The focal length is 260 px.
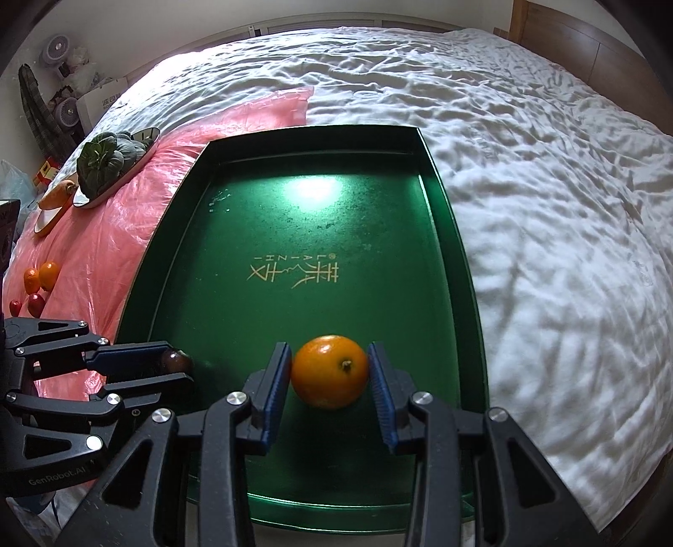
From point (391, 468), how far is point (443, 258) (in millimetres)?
139

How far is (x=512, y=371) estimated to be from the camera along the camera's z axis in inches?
4.73

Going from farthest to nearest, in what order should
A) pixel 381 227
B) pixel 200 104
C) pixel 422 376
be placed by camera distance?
1. pixel 200 104
2. pixel 381 227
3. pixel 422 376

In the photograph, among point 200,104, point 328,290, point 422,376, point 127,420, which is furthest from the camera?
point 200,104

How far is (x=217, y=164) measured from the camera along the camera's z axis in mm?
248

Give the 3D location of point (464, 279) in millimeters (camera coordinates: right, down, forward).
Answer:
(77, -2, 133)

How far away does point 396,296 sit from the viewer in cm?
16.1

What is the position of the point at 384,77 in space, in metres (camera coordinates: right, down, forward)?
(0.092, -0.340, 0.324)

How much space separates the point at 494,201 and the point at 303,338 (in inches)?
7.86

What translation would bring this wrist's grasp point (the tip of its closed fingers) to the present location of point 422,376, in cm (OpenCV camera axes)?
(5.3, 1.7, 0.6)

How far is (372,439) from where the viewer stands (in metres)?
0.121

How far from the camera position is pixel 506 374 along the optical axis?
121mm

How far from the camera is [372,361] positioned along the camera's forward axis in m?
0.106

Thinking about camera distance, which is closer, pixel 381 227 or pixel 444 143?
pixel 381 227

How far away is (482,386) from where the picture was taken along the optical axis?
0.102 meters

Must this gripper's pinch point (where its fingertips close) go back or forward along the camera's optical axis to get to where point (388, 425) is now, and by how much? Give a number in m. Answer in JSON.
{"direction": "back", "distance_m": 0.057}

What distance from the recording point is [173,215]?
0.188 m

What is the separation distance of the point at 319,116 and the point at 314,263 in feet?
0.692

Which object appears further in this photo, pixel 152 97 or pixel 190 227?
pixel 152 97

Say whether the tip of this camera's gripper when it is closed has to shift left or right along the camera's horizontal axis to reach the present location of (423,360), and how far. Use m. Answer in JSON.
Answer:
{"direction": "right", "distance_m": 0.054}

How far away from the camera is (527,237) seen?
0.549 ft

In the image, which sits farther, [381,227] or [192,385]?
[381,227]

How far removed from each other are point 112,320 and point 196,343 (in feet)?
0.302

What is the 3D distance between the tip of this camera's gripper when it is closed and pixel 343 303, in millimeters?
40

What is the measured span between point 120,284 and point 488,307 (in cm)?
28.6

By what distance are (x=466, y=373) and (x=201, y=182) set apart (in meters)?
0.274

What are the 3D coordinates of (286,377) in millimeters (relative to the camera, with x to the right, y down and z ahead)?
(-18, 41, 106)
